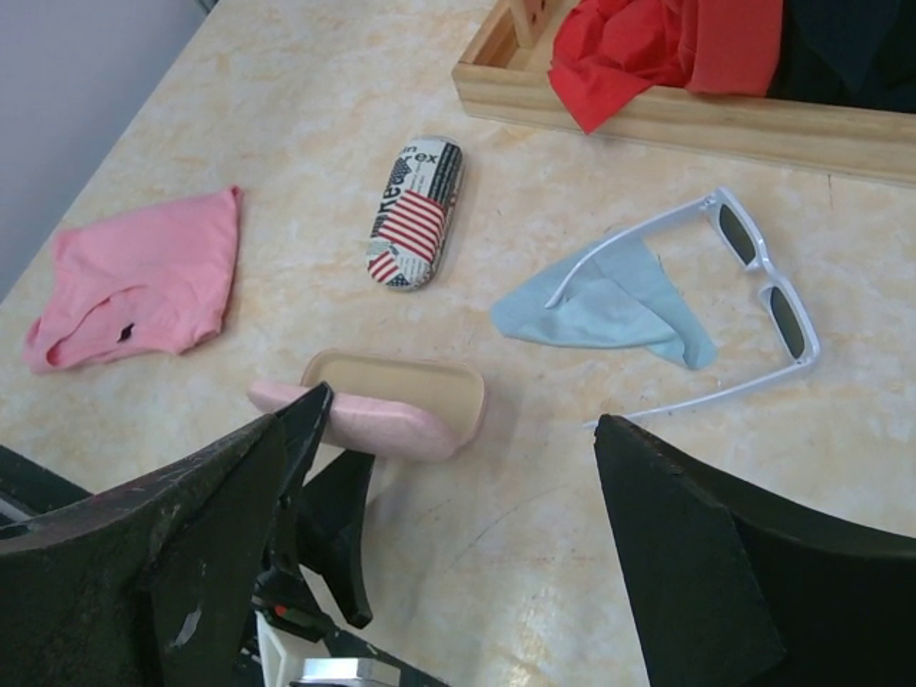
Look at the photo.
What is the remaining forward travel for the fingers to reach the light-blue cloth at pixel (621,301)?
0.222 meters
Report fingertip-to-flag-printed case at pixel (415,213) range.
0.366 meters
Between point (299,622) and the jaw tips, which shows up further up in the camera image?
The jaw tips
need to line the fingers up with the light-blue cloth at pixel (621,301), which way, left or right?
Right
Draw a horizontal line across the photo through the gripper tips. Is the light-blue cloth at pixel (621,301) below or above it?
Above
